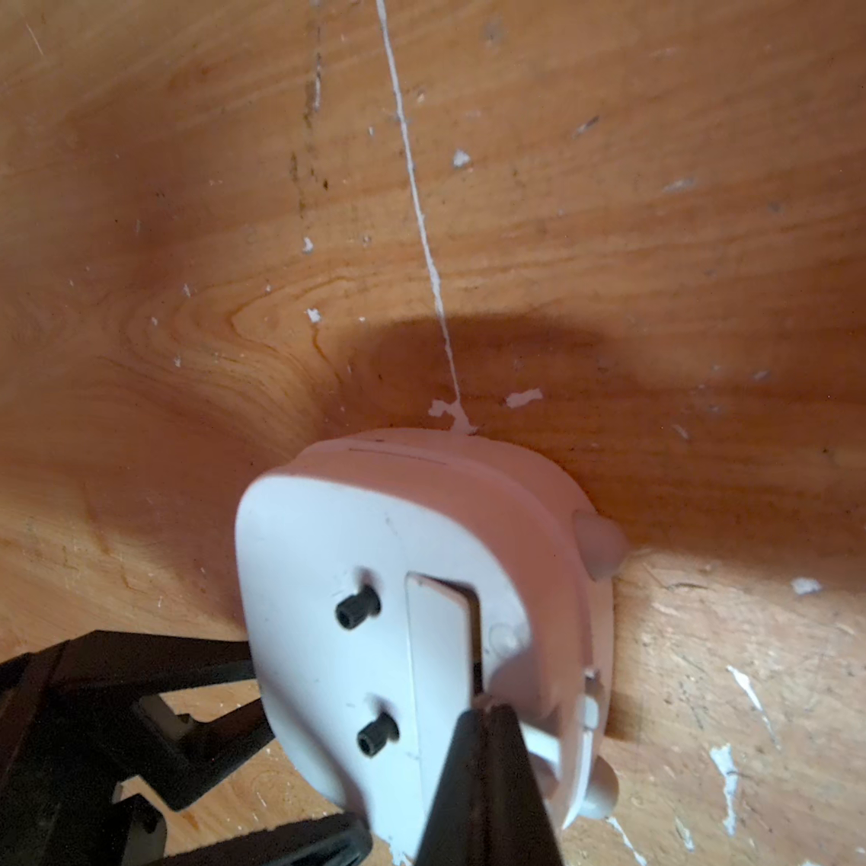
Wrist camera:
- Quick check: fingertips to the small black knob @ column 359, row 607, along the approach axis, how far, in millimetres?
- roughly 15 millimetres
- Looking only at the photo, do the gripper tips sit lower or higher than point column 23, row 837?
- higher
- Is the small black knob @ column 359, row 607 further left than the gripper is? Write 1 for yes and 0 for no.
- 1
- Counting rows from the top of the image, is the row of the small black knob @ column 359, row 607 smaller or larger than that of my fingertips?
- smaller
